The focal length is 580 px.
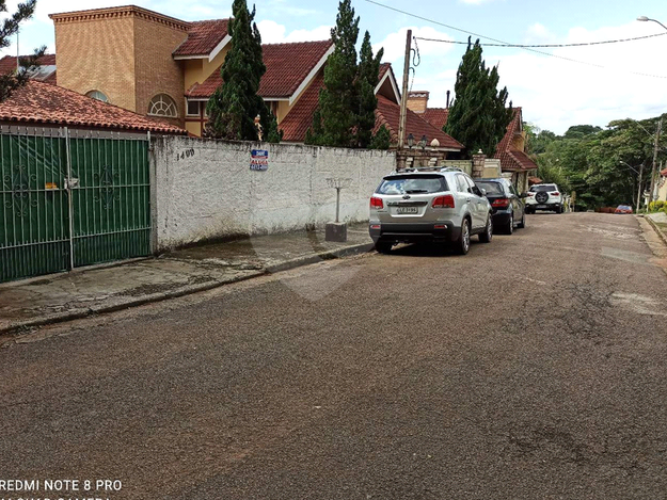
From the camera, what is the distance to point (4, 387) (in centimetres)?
442

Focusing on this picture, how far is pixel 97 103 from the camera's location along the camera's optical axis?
62.5 ft

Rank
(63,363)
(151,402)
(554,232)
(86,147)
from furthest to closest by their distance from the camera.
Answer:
(554,232) → (86,147) → (63,363) → (151,402)

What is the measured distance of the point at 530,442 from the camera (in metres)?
3.68

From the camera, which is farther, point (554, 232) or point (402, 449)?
point (554, 232)

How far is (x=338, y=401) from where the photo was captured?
13.9 ft

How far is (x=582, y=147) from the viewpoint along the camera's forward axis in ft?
234

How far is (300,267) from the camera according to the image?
10456 millimetres

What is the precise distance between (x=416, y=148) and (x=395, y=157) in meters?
2.12

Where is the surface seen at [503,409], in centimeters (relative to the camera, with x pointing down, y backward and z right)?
(113, -415, 119)

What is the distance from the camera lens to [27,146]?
25.7 ft

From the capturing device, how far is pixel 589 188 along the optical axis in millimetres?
67550

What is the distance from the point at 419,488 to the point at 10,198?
692 cm

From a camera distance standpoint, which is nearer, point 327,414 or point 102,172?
point 327,414

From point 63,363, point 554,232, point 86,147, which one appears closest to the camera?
point 63,363

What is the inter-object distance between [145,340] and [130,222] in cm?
457

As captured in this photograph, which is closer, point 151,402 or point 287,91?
point 151,402

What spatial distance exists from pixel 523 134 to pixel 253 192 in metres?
46.1

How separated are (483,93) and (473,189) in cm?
1765

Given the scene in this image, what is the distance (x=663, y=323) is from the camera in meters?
6.83

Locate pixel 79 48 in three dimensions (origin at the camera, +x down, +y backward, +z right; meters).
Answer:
(-9.09, -25.90, -11.45)

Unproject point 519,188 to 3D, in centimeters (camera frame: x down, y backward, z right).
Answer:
(-506, -4817, 1516)

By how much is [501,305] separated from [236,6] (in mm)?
16198
